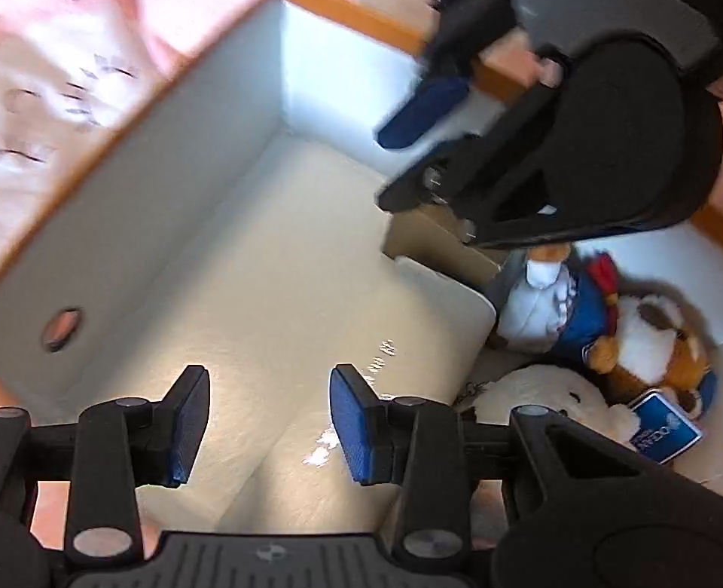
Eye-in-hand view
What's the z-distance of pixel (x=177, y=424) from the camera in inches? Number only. 4.2
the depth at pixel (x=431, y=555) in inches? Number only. 2.5
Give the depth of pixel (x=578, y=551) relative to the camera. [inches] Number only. 2.4
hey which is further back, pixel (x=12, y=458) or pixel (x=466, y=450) pixel (x=466, y=450)
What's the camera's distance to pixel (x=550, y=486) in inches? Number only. 3.0
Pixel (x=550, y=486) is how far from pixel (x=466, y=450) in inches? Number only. 1.0
